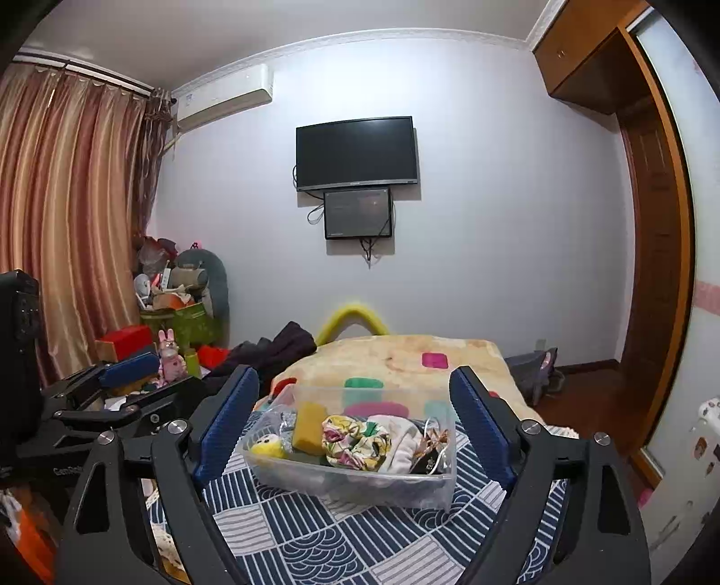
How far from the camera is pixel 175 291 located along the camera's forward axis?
58.66 inches

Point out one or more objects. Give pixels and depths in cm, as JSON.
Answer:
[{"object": "sponge", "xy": [308, 428], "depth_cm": 29.4}]

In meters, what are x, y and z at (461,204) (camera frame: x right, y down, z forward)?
(0.641, -0.555, 1.480)

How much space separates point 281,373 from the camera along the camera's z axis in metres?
0.88

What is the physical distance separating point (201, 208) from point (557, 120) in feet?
8.65

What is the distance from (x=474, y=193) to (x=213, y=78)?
207.0 centimetres

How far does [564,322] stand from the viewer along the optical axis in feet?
4.92

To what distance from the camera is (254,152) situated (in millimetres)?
1615

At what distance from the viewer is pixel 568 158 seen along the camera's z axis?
4.122ft

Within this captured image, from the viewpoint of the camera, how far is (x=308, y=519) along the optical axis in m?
0.24

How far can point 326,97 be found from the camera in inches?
57.54

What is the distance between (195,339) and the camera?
5.074ft

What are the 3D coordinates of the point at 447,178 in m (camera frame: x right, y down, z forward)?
(0.566, -0.709, 1.460)

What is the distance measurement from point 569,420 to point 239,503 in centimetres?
169.2

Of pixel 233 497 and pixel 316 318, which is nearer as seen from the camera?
pixel 233 497

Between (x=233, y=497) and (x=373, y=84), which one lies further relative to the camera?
(x=373, y=84)

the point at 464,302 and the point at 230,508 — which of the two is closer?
the point at 230,508

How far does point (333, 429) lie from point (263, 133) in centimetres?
189.6
